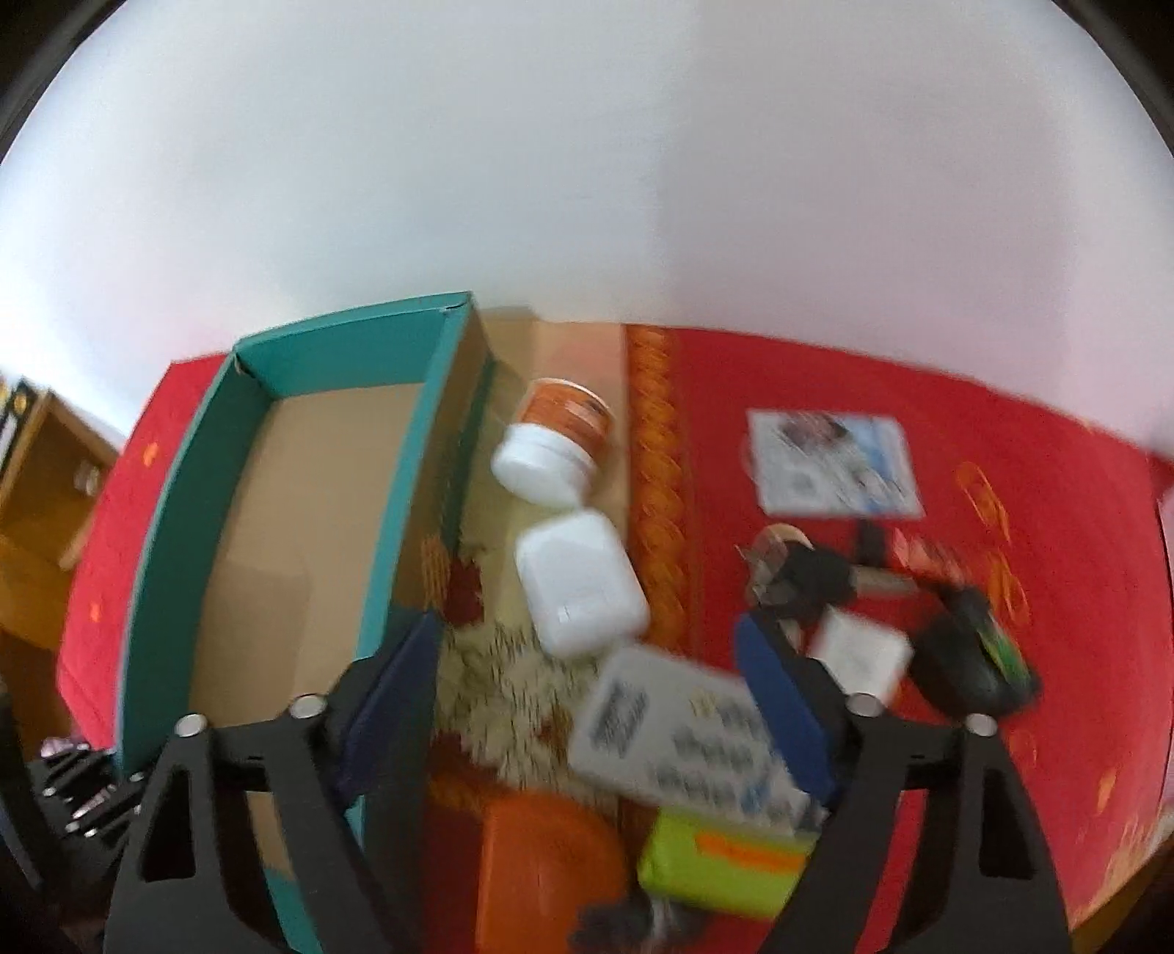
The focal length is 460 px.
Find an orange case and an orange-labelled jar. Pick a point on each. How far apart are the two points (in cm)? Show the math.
Orange case: pixel (544, 872), depth ≈ 10.8 cm
Orange-labelled jar: pixel (549, 448), depth ≈ 18.1 cm
Gap across the image ≈ 14.0 cm
Depth gap = 18.1 - 10.8 = 7.3 cm
Total distance = √(gap across the image² + depth gap²) = √(14.0² + 7.3²) = 15.8 cm
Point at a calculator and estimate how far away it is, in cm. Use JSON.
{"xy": [674, 726], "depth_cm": 14.5}
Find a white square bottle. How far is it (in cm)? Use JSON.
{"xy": [579, 580], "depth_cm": 17.1}
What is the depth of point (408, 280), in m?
0.246
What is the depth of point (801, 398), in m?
0.213
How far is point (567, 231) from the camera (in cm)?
20.4
